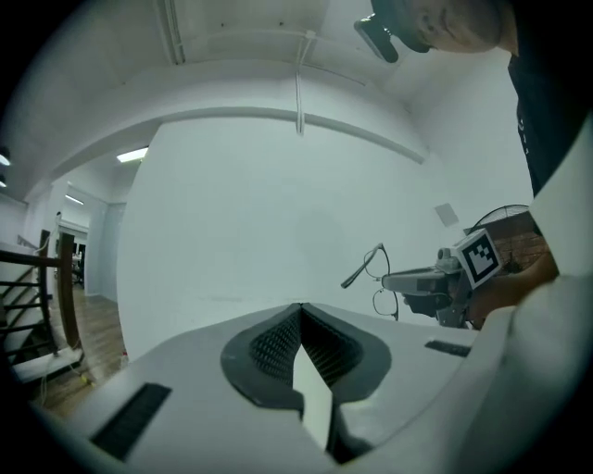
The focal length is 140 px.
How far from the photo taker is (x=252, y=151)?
704 mm

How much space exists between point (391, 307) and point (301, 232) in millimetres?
706

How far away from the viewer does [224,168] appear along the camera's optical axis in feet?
2.15

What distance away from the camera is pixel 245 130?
2.369 ft

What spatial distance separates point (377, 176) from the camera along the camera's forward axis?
856 mm

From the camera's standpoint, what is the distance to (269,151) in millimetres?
724

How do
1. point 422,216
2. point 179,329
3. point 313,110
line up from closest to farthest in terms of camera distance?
point 179,329, point 313,110, point 422,216

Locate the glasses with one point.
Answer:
(374,277)

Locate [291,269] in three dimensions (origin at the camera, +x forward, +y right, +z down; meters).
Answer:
(0.631, -0.028, 0.156)

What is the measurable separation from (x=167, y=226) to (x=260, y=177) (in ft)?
1.78

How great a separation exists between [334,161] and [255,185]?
0.51 metres

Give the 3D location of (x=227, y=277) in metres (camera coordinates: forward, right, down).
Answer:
(0.571, -0.311, 0.184)

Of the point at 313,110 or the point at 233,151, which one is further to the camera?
the point at 313,110

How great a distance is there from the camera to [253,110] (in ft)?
2.37

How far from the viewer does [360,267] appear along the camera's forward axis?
0.70 meters

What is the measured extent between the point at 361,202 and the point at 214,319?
98.9 centimetres

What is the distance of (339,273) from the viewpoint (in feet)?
2.20

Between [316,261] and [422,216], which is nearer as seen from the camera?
[316,261]
